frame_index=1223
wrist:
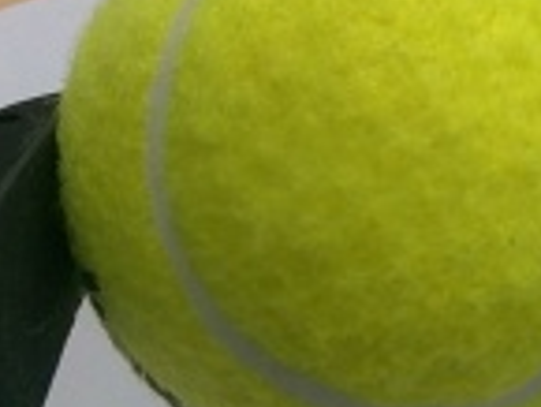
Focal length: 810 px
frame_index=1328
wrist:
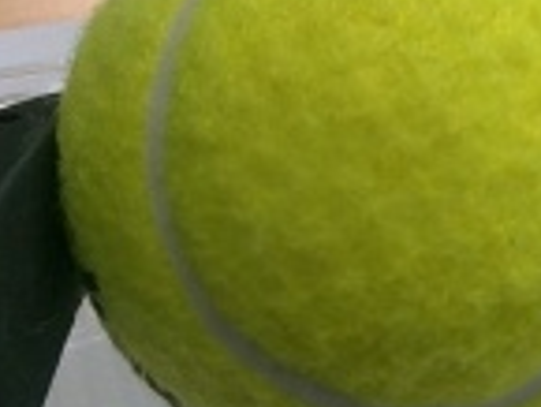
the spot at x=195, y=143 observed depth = 7.7 cm
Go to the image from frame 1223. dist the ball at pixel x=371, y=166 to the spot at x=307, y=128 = 0.7 cm
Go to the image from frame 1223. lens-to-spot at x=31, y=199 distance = 9.1 cm
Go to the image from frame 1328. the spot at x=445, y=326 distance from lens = 7.5 cm
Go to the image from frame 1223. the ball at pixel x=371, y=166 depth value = 7.3 cm
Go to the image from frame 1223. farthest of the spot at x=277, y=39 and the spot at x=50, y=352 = the spot at x=50, y=352
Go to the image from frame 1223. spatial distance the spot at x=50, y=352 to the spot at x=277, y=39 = 4.7 cm
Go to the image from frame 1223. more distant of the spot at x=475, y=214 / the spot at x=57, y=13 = the spot at x=57, y=13
